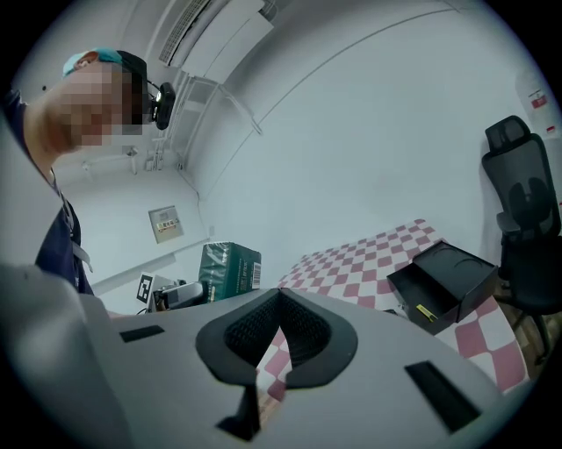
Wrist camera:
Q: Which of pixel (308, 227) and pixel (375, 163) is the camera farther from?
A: pixel (308, 227)
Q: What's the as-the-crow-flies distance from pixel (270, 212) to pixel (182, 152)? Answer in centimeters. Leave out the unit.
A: 218
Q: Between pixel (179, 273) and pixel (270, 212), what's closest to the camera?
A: pixel (270, 212)
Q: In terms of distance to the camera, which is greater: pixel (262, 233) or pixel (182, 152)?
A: pixel (182, 152)
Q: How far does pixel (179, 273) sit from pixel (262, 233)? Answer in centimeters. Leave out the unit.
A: 155
